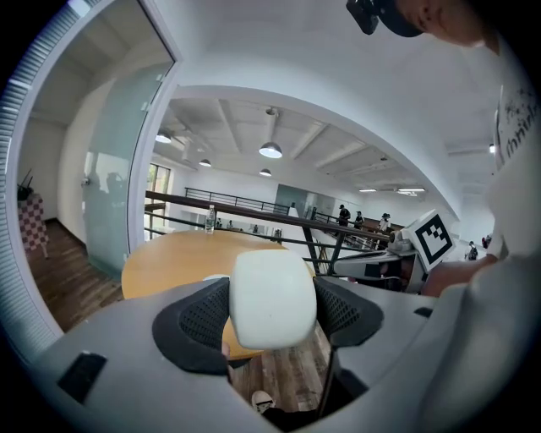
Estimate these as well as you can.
<question>Which has the larger depth value, the point at (x=345, y=159) or the white rounded block @ (x=272, y=297)? Reply in plain English.</question>
<answer>That would be the point at (x=345, y=159).</answer>
<question>Between the point at (x=164, y=183) and the point at (x=171, y=115), which is further from where the shot was taken? Reply in plain English.</question>
<answer>The point at (x=164, y=183) is the more distant one.</answer>
<question>Check whether the distance from the camera to the point at (x=199, y=219) is below 1000 centimetres.</question>
<answer>yes</answer>
<question>How far does the camera sit from the point at (x=304, y=214)? Reply in plain English.</question>
<answer>Roughly 699 centimetres from the viewpoint.</answer>
<question>the point at (x=298, y=127) further than 200 centimetres from cam</question>
<answer>yes</answer>
